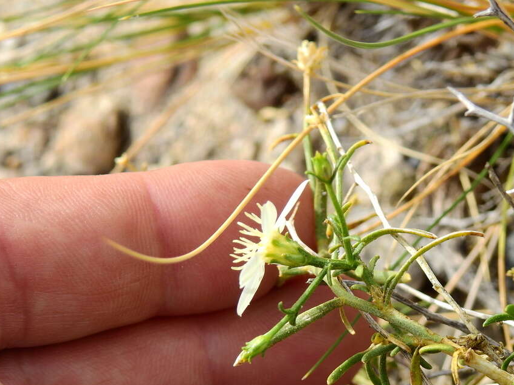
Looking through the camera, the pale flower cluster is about 0.106 m away.
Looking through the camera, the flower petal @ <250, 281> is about 0.109 m away.
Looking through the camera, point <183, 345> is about 0.146 m away.
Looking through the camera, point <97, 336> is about 0.145 m away.
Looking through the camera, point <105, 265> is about 0.138 m away.
